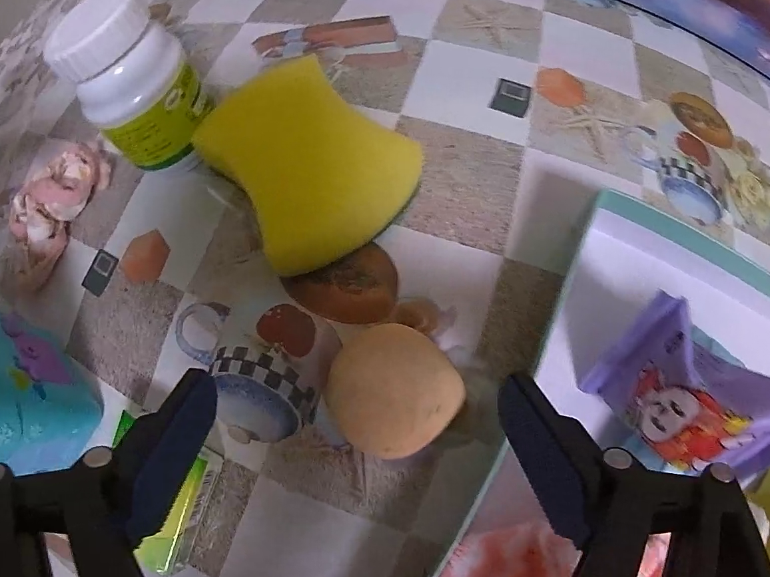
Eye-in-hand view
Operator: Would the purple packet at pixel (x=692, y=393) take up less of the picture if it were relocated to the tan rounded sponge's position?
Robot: yes
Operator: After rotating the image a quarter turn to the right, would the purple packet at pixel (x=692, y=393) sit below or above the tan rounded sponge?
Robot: below
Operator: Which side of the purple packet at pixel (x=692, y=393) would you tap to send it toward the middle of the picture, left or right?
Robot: right
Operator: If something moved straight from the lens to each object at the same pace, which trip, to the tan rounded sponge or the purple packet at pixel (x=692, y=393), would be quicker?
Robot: the purple packet
